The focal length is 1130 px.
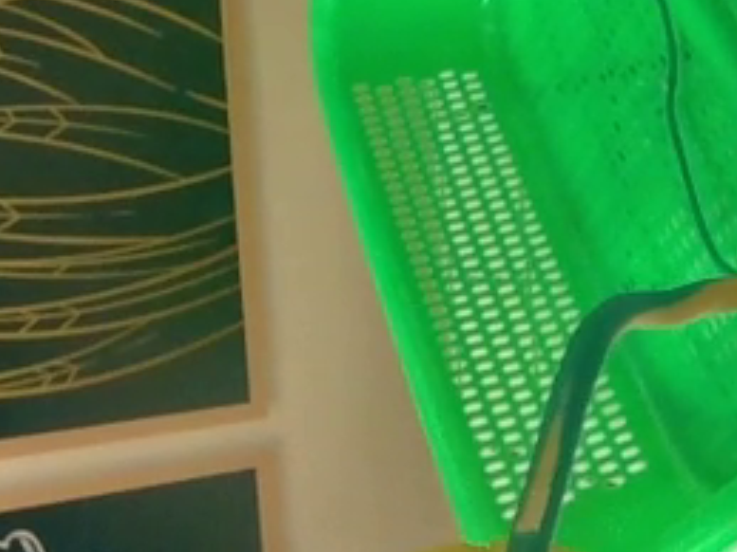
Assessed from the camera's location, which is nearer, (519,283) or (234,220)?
(519,283)

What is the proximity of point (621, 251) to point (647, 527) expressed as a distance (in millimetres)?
128

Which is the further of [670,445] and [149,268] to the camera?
[149,268]

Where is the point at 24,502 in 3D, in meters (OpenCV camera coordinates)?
(-0.207, 0.136, 0.711)

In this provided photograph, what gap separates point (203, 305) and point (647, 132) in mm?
355

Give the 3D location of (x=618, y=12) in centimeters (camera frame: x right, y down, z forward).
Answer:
(11.4, -12.0, 49.9)

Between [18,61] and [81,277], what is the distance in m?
0.139

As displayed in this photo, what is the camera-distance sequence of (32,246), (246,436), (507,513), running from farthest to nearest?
(246,436) → (32,246) → (507,513)

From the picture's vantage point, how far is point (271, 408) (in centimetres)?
76.3

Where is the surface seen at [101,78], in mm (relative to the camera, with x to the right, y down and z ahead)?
(-168, -126, 719)

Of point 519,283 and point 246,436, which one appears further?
point 246,436

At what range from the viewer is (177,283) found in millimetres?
740

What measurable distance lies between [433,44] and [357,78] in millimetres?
47

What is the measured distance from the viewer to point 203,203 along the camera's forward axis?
0.744m

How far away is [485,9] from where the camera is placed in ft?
1.980

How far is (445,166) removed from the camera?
1.890 ft

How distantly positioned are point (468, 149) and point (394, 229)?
0.214 ft

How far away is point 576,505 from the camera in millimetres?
489

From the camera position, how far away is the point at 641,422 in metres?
0.507

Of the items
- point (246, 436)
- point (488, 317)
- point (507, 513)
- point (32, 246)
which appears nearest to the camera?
point (507, 513)

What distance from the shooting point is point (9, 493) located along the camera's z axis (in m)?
0.709

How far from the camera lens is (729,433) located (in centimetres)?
46.4

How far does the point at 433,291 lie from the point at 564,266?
0.219 ft
